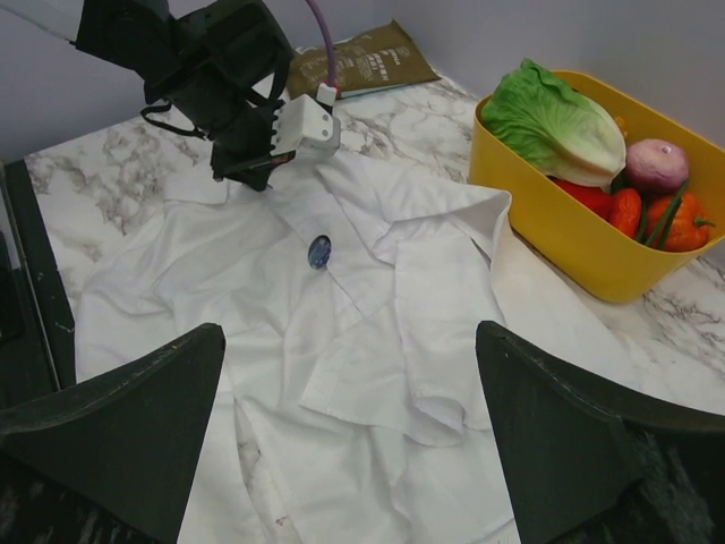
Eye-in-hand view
Depth to the tub seen at column 566, row 244, please. -> approx. 51.1 cm
In this picture, how far from the camera is the brooch seen at column 318, row 251? -> approx. 53.7 cm
How far is the spot at column 100, row 248 from where the picture was taken? -> approx. 58.7 cm
Taking the spot at column 212, row 502 as the reference, how far behind it is the spot at column 109, row 152 in depth? -> approx. 31.7 cm
the spot at column 426, row 196 vs the spot at column 433, row 416, which is further away -> the spot at column 426, row 196
I want to know how far the spot at column 656, row 374 is from the camera. -> approx. 47.4 cm
Camera-to-spot at column 455, row 190 range? -> approx. 56.3 cm
